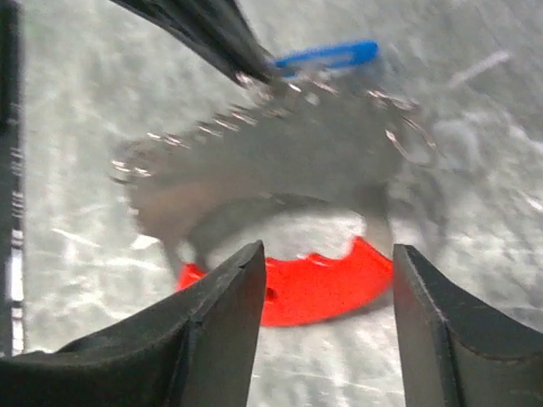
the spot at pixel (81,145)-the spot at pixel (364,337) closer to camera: spot at pixel (364,337)
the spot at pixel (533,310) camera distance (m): 0.154
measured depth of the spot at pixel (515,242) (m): 0.161
